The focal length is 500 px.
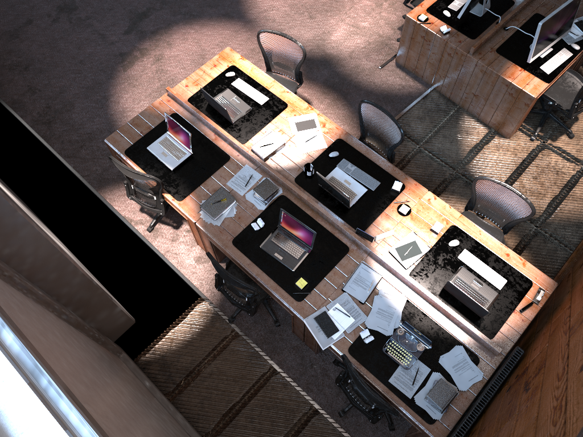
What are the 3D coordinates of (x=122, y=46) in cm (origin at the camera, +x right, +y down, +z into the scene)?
(-222, -226, 665)

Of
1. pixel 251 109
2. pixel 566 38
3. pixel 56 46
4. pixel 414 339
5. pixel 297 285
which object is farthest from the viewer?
pixel 56 46

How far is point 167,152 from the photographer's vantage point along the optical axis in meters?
4.95

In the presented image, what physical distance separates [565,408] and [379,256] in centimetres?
208

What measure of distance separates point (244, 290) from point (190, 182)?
122 cm

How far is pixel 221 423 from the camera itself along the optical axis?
4.56m

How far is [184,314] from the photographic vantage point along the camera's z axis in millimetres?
5015

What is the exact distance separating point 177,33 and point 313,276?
4.17 m

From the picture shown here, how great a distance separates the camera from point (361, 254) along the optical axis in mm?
4489

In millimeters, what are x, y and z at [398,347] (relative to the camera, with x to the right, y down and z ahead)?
(873, 1053, 4106)

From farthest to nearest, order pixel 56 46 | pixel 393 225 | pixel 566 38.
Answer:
pixel 56 46
pixel 566 38
pixel 393 225

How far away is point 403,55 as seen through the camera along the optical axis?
20.7ft

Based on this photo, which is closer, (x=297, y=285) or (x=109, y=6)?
(x=297, y=285)

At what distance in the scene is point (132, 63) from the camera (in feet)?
21.4

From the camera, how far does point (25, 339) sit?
184 cm

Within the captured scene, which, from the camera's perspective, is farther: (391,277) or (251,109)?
(251,109)

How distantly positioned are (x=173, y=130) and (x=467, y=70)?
3.33m

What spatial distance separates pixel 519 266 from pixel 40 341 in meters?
3.79

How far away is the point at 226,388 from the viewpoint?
4.69 meters

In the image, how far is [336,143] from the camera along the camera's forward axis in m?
5.03

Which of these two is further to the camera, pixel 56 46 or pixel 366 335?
pixel 56 46

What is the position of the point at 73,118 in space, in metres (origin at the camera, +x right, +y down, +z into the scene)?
(-2.65, -1.22, 6.13)

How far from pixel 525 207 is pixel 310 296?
2.04 metres
